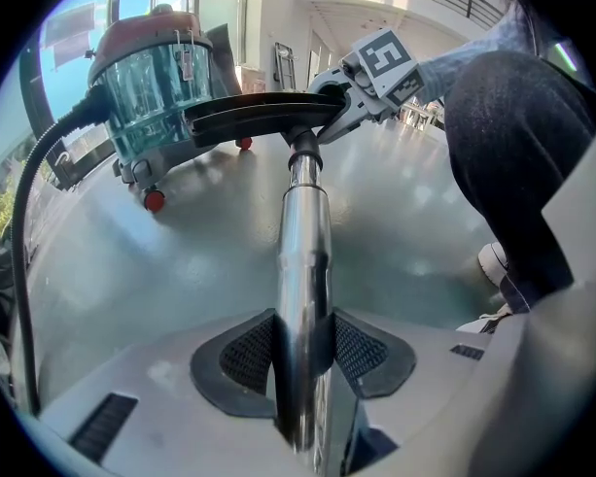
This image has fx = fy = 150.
depth from camera for pixel (373, 281)
In m, please. -> 0.184 m
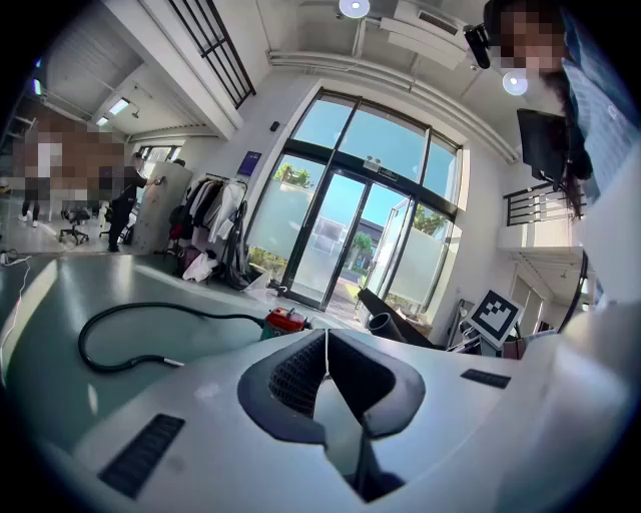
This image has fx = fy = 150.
depth from camera for pixel (264, 205)
In m, please. -> 2.493 m
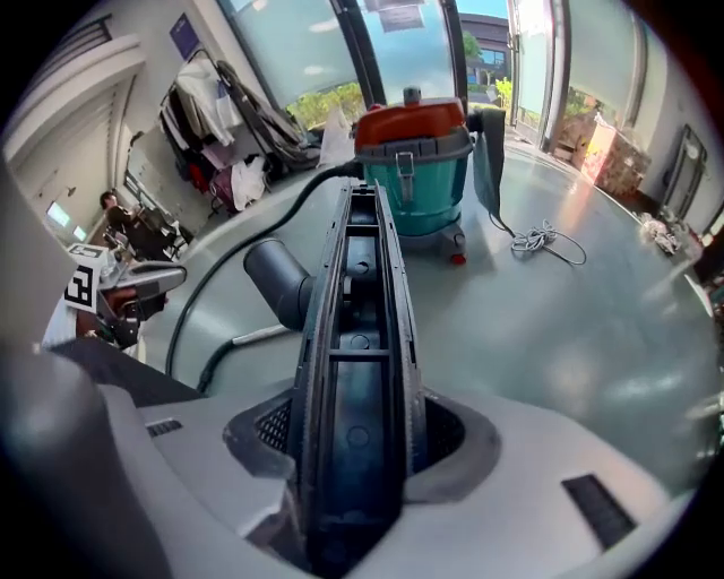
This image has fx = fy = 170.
depth from camera for pixel (505, 333)
In m, please. -> 0.366 m
